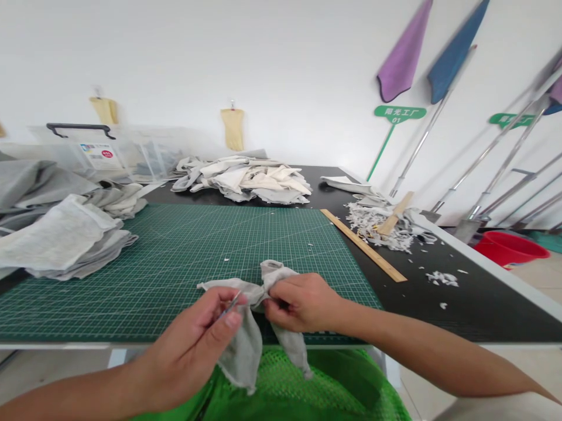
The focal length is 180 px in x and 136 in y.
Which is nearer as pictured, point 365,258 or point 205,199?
point 365,258

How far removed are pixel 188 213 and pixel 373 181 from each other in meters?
1.349

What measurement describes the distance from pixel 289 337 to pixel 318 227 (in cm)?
34.1

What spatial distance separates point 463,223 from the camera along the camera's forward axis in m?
1.508

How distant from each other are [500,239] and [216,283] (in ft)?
7.837

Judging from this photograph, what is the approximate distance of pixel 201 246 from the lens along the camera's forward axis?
1.363ft

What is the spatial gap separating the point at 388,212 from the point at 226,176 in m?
0.588

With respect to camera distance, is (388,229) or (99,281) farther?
(388,229)

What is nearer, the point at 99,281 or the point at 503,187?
the point at 99,281

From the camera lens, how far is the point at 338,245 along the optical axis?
1.489ft

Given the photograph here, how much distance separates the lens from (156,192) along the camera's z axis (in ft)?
3.121

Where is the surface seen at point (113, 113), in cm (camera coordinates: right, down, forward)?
(-102.1, -78.7, 104.5)

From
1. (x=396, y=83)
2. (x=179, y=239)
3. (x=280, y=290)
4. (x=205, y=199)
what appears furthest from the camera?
(x=396, y=83)

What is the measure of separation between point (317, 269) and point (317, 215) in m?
0.263

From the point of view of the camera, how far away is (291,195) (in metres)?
0.663

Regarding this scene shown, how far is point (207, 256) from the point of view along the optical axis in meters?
0.387

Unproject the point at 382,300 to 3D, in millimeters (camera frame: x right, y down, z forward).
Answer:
(177, 209, 323)

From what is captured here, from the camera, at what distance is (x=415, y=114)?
112.5cm

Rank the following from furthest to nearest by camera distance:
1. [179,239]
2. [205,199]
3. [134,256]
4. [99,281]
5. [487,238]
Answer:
[487,238]
[205,199]
[179,239]
[134,256]
[99,281]

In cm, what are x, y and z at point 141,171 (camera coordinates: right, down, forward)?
(-70.4, -26.5, 87.8)

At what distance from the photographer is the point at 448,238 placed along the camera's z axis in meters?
0.548

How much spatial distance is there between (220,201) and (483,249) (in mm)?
2212

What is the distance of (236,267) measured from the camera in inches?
14.36
